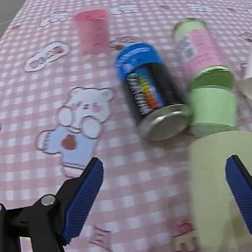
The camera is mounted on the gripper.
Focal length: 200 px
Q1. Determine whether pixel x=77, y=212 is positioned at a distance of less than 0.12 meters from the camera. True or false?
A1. True.

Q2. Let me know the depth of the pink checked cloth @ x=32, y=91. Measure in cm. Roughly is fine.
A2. 29 centimeters.

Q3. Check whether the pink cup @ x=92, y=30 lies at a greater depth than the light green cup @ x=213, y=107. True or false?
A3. True.

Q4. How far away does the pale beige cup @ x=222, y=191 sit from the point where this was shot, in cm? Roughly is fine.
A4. 14 centimeters.

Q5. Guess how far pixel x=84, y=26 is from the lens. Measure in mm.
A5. 282 millimeters.

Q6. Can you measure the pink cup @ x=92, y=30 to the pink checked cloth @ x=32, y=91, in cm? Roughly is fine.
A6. 14 centimeters.

